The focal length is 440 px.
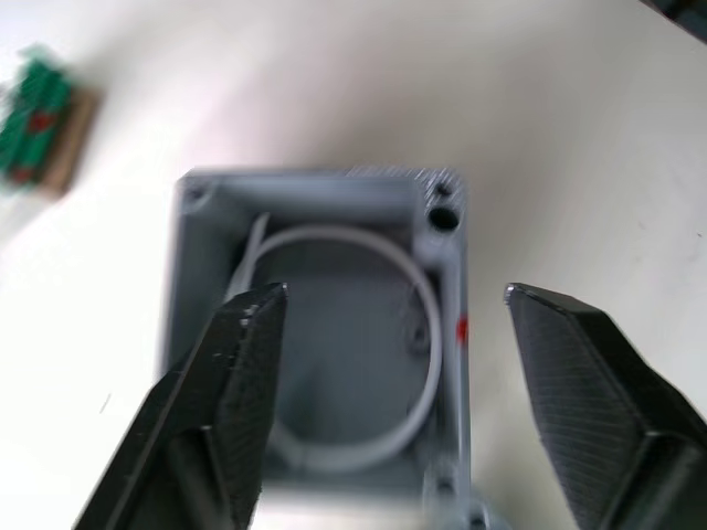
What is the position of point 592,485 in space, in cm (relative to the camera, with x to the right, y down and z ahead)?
(3.7, 3.5, 6.7)

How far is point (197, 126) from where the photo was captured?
6.36 inches

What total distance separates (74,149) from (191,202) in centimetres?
9.0

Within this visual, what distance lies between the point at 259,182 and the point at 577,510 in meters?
0.093

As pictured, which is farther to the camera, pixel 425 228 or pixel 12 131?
pixel 12 131

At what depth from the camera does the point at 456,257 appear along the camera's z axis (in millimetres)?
103

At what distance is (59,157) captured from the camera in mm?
160

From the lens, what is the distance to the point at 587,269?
13.6 cm

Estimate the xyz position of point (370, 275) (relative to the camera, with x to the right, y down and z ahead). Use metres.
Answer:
(0.005, 0.003, 0.131)

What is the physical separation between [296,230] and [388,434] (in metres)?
0.064

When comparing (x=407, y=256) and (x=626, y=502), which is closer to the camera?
(x=626, y=502)

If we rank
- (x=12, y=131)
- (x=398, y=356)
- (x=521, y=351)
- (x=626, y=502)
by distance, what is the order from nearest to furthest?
(x=626, y=502) < (x=521, y=351) < (x=398, y=356) < (x=12, y=131)

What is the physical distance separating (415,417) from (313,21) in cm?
14.7

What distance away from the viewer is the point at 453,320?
0.103 meters

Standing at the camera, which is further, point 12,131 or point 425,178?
point 12,131

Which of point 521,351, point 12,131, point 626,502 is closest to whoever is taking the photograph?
point 626,502

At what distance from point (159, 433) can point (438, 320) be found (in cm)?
8.0

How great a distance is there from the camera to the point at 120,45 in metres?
0.170

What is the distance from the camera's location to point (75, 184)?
6.32 inches

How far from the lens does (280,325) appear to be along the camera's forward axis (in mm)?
89

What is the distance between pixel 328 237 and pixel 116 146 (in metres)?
0.094

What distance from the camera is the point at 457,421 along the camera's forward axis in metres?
0.098

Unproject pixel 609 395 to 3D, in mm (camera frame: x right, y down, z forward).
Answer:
(36, 19, 62)
